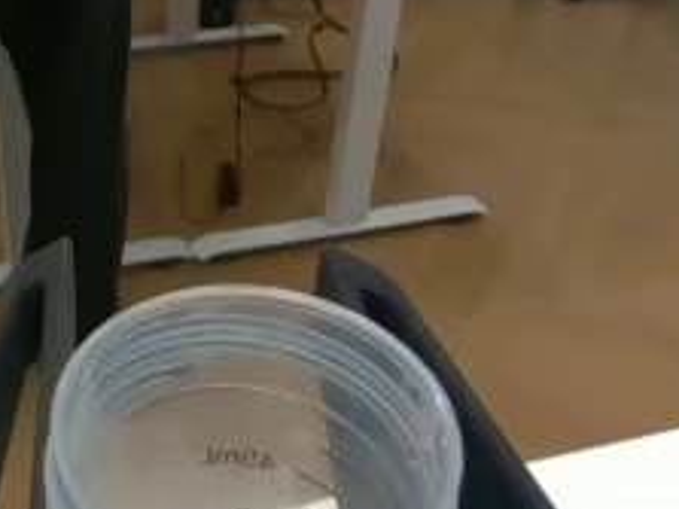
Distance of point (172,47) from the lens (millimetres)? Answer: 2597 millimetres
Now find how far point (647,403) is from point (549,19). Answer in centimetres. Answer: 163.5 centimetres
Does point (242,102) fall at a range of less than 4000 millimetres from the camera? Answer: yes
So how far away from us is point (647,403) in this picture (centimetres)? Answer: 160.7 centimetres
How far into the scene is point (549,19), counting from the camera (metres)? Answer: 2.984 metres
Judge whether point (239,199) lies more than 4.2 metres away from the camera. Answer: no
